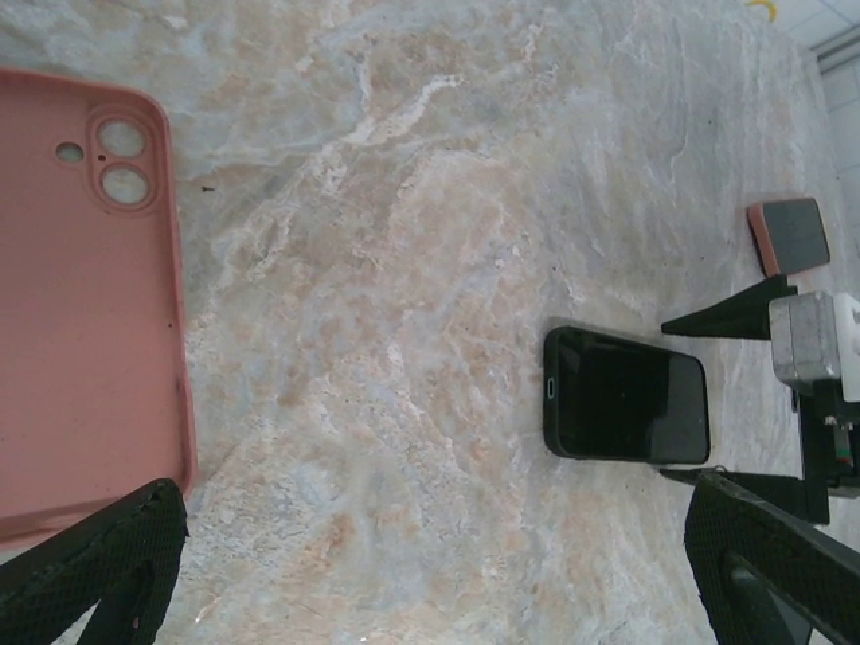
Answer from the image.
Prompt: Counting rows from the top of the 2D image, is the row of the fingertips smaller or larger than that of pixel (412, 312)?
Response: Larger.

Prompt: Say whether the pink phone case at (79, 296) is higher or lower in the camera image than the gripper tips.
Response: Higher.

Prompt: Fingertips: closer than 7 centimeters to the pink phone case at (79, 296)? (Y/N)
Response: N.

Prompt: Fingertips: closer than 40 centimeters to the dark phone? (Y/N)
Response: Y.

